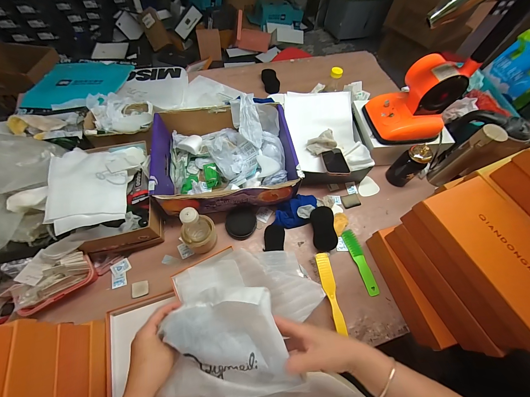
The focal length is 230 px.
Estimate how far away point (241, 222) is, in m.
0.670
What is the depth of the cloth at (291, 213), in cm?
71.5
